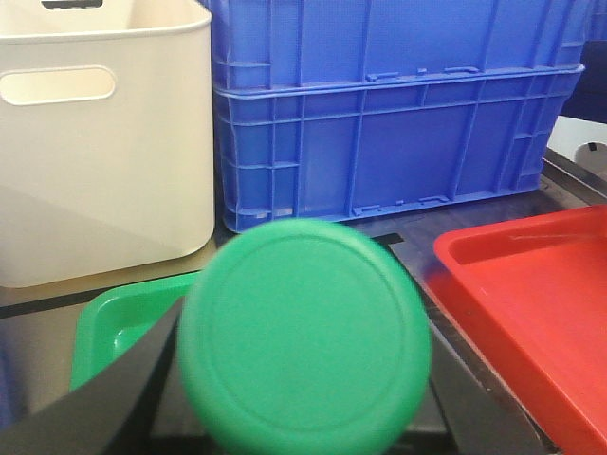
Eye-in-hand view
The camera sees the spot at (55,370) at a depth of 37.1 cm.
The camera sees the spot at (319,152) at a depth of 49.1 cm.
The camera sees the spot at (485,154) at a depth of 56.3 cm.
